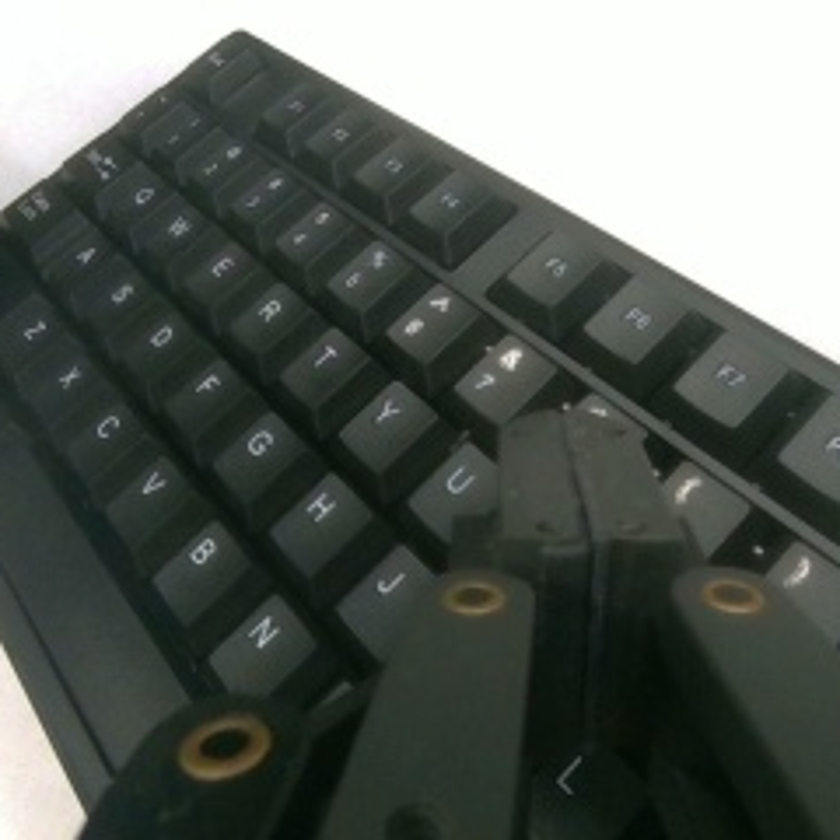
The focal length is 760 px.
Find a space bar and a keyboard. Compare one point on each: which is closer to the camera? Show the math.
Space bar: pixel (82, 621), depth ≈ 12.6 cm
Keyboard: pixel (239, 358), depth ≈ 14.9 cm
Depths: 12.6 < 14.9
Closer: space bar
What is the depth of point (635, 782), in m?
0.079
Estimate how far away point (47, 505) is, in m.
0.139
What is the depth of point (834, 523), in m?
0.105
